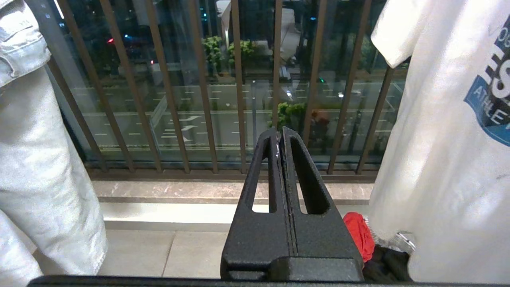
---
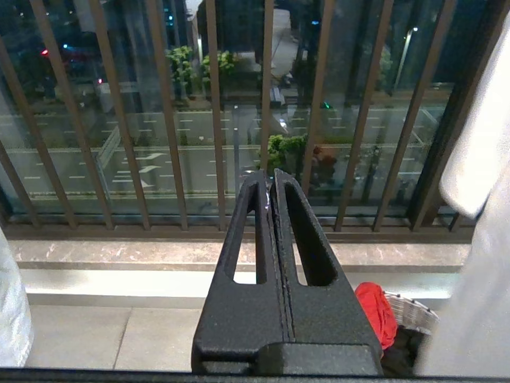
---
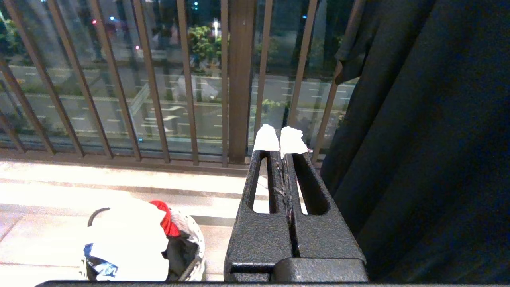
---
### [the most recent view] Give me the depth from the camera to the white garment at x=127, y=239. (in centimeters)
76.6cm

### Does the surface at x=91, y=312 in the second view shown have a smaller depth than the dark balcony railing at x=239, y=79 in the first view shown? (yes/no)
no

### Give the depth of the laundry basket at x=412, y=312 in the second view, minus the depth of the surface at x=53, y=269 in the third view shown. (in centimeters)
-20.0cm

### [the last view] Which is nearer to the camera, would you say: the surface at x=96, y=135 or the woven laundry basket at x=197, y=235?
the woven laundry basket at x=197, y=235

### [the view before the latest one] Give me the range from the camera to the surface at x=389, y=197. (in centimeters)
113.5cm

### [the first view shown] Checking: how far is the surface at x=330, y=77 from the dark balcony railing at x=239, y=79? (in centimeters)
33.0cm

